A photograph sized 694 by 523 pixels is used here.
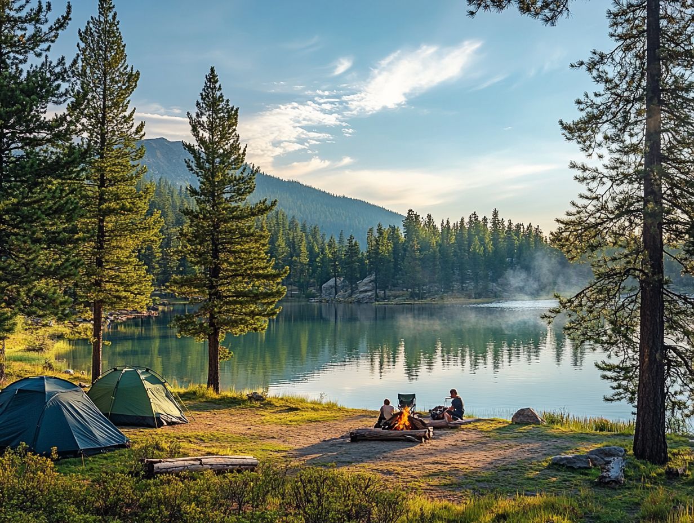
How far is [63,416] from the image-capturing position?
1231 centimetres

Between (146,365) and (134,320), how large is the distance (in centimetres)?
4214

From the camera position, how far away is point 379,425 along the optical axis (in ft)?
56.4

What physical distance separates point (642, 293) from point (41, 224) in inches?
662

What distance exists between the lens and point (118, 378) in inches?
674

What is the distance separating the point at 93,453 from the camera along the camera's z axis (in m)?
12.2

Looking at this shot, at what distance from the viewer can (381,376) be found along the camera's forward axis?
3500 centimetres

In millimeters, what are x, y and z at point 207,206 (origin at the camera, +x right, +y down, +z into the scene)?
(-6486, -2555, 24391)

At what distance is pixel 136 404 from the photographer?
1670 centimetres

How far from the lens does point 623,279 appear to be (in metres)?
13.4

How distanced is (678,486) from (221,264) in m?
18.9

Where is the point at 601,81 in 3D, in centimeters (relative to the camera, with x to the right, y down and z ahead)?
(675, -478, 1391)

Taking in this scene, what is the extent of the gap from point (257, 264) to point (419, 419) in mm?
11063

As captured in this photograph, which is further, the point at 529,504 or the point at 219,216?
the point at 219,216

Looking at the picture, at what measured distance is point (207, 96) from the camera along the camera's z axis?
24.1 metres

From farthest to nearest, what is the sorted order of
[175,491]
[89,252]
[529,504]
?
[89,252], [529,504], [175,491]

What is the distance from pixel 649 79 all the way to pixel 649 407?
8.30m

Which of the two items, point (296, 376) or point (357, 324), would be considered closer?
point (296, 376)

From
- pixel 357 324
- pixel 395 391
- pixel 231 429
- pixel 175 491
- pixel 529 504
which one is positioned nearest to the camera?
pixel 175 491

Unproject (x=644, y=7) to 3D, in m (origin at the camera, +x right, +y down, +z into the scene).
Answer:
(7.83, -6.69, 13.81)

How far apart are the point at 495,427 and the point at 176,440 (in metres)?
10.7

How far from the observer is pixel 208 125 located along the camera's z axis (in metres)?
24.2

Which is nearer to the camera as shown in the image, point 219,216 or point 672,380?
point 672,380
